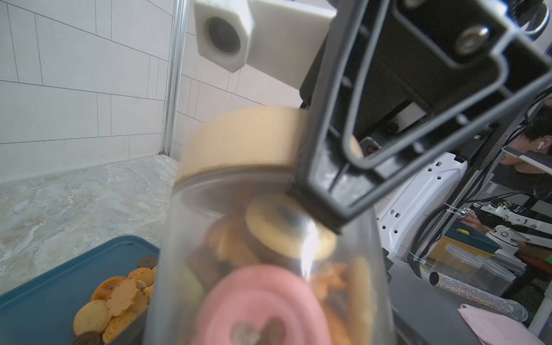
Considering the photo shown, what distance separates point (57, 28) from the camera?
422 mm

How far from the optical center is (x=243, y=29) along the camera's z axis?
12.0cm

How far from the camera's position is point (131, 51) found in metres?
0.569

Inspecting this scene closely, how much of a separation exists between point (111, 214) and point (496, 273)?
107.6 cm

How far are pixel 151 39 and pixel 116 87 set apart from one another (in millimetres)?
183

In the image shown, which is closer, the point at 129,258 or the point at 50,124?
the point at 129,258

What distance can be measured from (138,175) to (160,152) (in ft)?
0.751

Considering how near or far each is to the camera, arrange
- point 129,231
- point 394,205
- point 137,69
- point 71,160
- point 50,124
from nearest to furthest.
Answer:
point 394,205
point 129,231
point 50,124
point 71,160
point 137,69

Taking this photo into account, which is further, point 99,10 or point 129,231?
point 99,10

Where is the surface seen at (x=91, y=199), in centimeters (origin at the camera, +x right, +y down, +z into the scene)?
(-41.3, 3.9, 44.9)

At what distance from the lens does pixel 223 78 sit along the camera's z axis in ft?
2.221

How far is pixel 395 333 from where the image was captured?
0.063 metres

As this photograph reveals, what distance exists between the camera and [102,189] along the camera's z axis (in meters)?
0.490

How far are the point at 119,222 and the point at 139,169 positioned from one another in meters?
0.255

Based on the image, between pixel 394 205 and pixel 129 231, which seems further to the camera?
pixel 129 231

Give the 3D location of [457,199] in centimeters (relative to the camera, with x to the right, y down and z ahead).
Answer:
(54.4, 5.1, 55.2)

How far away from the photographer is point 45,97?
0.442 meters

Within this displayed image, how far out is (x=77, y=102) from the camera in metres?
0.498

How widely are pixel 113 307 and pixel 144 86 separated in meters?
0.631

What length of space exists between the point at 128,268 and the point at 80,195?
0.251 meters

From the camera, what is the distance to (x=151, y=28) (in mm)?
598

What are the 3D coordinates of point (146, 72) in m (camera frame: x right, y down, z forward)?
(-0.401, -0.332, 0.633)

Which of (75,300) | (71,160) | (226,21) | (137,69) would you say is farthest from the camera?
(137,69)
